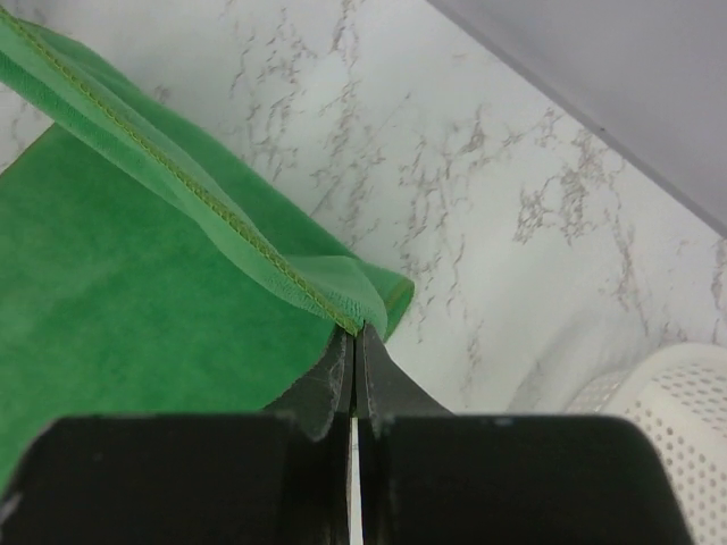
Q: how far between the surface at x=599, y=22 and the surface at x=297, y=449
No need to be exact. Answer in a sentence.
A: The distance separating the surface at x=599, y=22 and the surface at x=297, y=449 is roughly 423 mm.
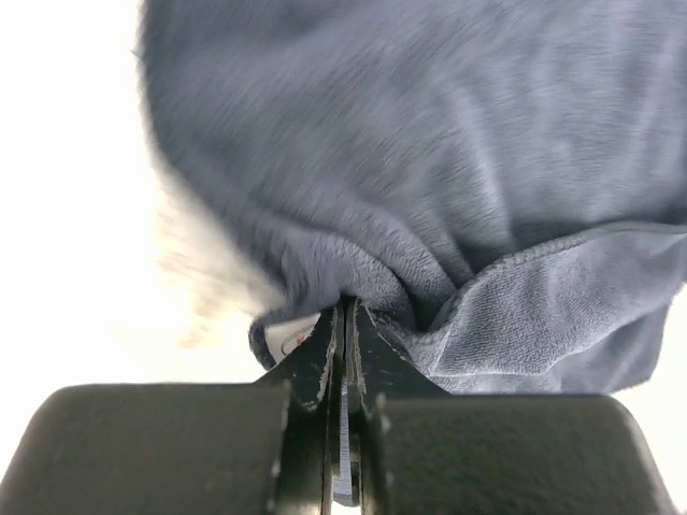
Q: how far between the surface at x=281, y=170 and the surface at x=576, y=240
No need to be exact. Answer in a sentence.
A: The distance separating the surface at x=281, y=170 and the surface at x=576, y=240 is roughly 129 mm.
